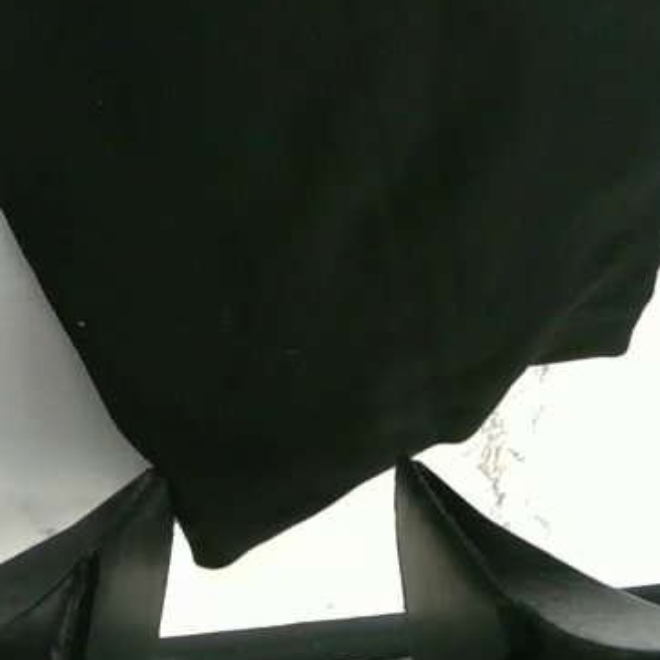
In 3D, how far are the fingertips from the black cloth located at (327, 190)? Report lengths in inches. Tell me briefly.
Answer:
My estimate: 2 in.
